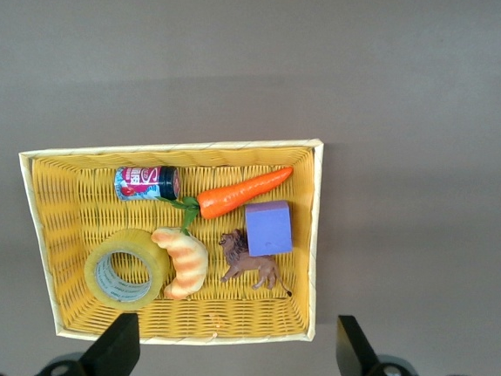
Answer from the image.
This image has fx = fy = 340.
> Which direction in the picture, right or left, would the tape travel if it were pushed directly toward the gripper?
right
> Suppose someone pokes the tape so it slides left in the picture; does it go toward the centre or away from the centre of the frame?
away from the centre
